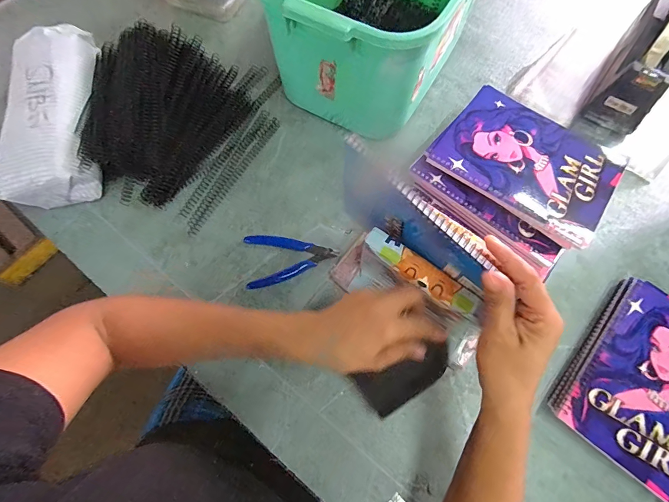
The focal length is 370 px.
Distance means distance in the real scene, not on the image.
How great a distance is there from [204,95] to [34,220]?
297 mm

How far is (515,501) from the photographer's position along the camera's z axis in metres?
0.28

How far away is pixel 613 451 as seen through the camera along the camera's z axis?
37.6 cm

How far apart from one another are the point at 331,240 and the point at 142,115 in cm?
30.3

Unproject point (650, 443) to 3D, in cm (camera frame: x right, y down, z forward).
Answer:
(32.3, 19.7, 37.5)

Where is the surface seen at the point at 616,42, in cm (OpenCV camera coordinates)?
(47.8, -35.3, 62.1)

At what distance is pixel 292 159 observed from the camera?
0.54m

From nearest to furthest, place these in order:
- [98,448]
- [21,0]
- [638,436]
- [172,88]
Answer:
1. [98,448]
2. [638,436]
3. [172,88]
4. [21,0]

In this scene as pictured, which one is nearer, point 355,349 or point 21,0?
point 355,349

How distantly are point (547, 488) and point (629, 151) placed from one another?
0.48 m

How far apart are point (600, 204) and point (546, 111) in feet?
0.73

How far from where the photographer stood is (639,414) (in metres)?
0.39

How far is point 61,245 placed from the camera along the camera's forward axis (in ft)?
1.69

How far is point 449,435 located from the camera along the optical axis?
16.06 inches

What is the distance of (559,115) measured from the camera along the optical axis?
22.32 inches

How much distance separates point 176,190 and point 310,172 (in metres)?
0.19

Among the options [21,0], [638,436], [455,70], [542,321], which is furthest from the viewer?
[21,0]

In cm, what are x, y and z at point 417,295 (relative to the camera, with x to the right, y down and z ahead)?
(7.6, 4.1, 33.5)

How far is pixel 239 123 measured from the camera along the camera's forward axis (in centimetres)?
55.4

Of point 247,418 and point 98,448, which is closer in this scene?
point 98,448

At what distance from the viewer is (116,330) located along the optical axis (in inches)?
12.41

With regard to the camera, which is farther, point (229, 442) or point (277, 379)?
point (277, 379)

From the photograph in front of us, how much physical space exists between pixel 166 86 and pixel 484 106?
43.4 cm
